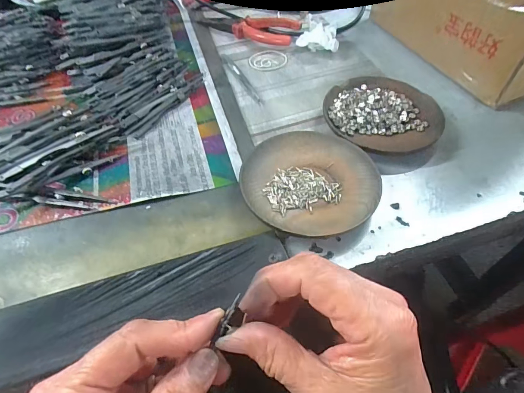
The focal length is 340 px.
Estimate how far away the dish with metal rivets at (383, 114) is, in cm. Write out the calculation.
Edge pixels: (323, 101), (444, 128)
Real span across the line of sight ≈ 12.8 cm
Apparent span = sqrt((444 - 323)^2 + (128 - 101)^2) = 124 px
Distance from the camera = focal length * real span / apparent span = 340 * 12.8 / 124 = 35.1 cm
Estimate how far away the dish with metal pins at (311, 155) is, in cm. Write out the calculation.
Edge pixels: (239, 183), (381, 183)
Real span across the line of sight ≈ 12.4 cm
Apparent span = 381 - 239 = 142 px
Distance from the camera = focal length * real span / apparent span = 340 * 12.4 / 142 = 29.7 cm
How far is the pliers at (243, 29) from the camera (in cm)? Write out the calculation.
Edge pixels: (197, 22), (301, 28)
Real span across the line of sight ≈ 14.2 cm
Apparent span = sqrt((301 - 197)^2 + (28 - 22)^2) = 104 px
Distance from the camera = focal length * real span / apparent span = 340 * 14.2 / 104 = 46.4 cm
